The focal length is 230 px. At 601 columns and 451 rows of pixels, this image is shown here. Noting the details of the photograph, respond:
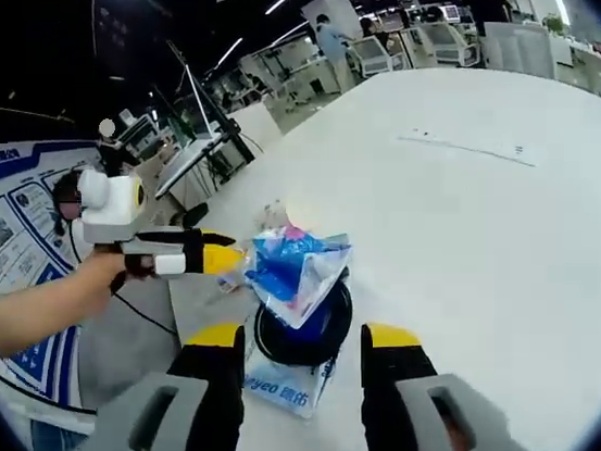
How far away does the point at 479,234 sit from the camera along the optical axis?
20.8cm

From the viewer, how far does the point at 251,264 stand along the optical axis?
311 millimetres

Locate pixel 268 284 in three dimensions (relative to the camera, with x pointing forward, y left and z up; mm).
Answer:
(267, 37, -70)

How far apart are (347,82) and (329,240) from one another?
3.798 m

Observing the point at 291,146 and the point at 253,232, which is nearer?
the point at 253,232

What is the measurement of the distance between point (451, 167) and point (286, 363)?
0.356 m

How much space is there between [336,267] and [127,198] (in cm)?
21.7

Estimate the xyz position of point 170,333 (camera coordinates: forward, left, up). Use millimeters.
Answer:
(338, 238, -198)

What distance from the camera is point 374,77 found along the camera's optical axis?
86.9cm

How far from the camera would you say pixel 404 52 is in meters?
2.323

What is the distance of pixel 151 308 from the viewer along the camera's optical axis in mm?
367

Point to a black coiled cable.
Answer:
(303, 328)

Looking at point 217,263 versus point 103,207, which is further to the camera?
point 217,263

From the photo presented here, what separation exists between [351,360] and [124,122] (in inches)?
215.26

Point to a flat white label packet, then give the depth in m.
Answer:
(286, 387), 0.190 m

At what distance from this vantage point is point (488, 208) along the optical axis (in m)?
0.220

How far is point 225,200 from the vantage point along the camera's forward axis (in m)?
0.621

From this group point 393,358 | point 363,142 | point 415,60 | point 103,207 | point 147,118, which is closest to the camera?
point 393,358

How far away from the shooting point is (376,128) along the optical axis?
49.5 centimetres
